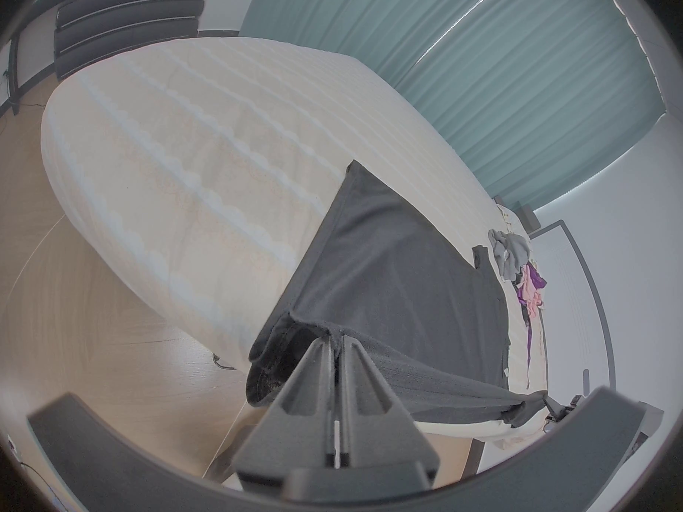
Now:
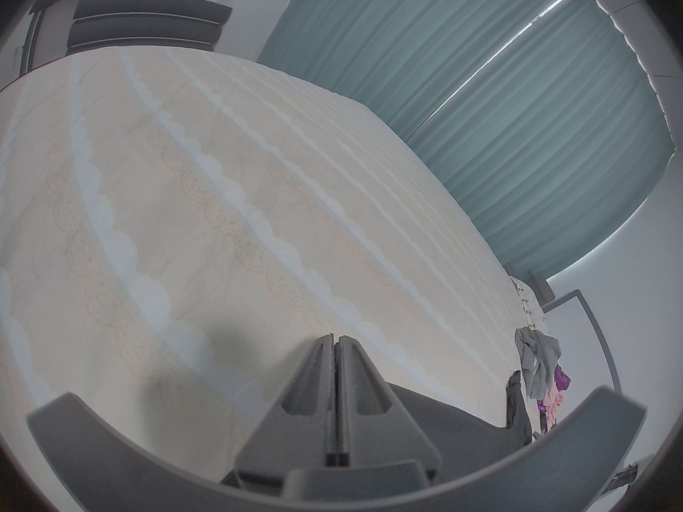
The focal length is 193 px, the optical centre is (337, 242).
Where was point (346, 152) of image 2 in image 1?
[352, 101]
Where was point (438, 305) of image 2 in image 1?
[411, 179]
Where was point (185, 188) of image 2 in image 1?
[300, 118]
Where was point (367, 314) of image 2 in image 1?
[373, 166]
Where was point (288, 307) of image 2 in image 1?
[346, 156]
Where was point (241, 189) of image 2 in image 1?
[318, 120]
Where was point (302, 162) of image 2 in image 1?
[334, 109]
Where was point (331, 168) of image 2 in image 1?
[346, 111]
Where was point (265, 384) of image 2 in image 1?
[345, 173]
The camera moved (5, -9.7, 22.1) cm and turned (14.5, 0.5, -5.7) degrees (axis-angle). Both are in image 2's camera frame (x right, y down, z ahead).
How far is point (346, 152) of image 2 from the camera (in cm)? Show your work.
Same point in image 1: (352, 101)
Lens distortion: too large to triangulate
Estimated depth ≈ 29.5 cm
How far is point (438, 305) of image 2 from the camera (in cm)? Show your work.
Same point in image 1: (411, 179)
Lens distortion: too large to triangulate
Estimated depth ≈ 21.2 cm
